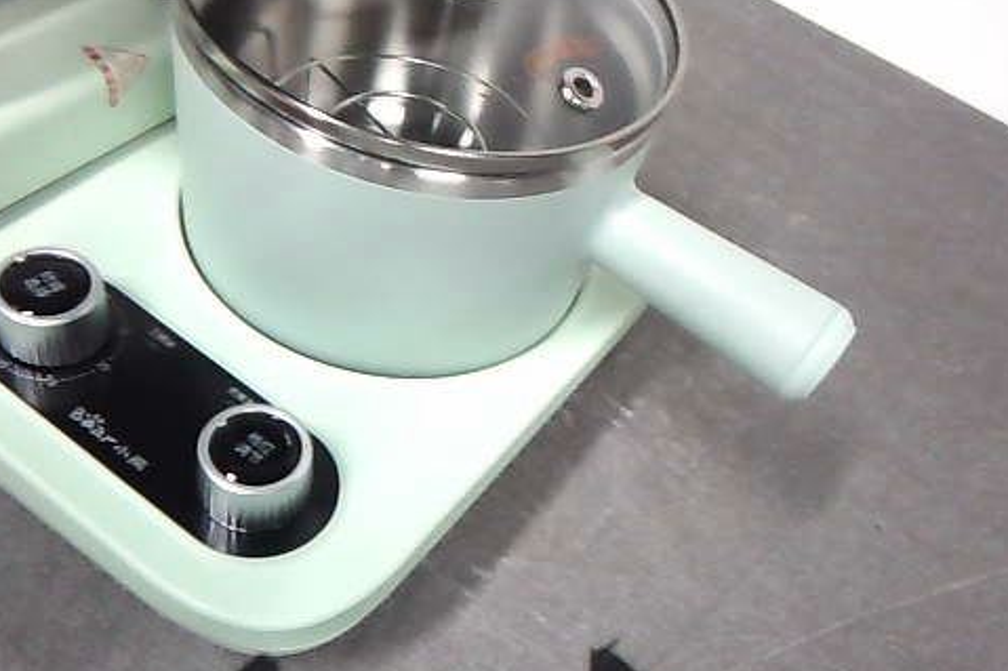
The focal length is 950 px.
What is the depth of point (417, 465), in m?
0.305
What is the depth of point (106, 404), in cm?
29.3
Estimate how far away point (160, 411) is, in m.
0.295
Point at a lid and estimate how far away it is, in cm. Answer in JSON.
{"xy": [402, 76], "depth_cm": 35.3}
